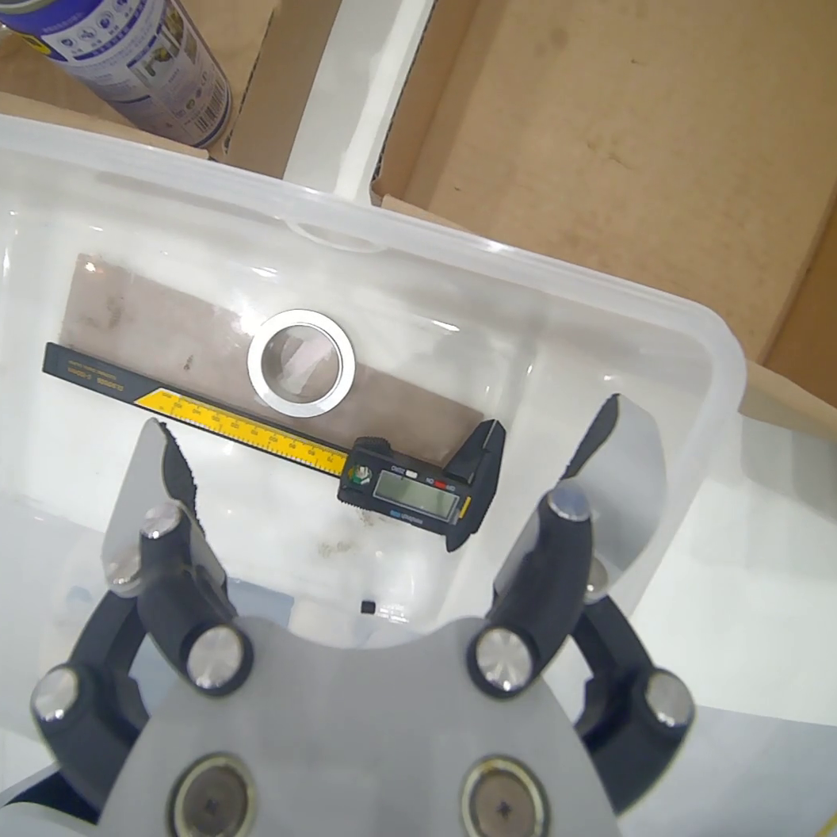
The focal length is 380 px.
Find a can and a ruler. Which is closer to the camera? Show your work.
Can: at (142, 56), depth ≈ 10.7 cm
Ruler: at (100, 376), depth ≈ 18.3 cm
Depths: 10.7 < 18.3
Closer: can
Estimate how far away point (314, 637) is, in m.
0.205
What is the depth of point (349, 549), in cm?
20.9
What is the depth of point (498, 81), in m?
0.160
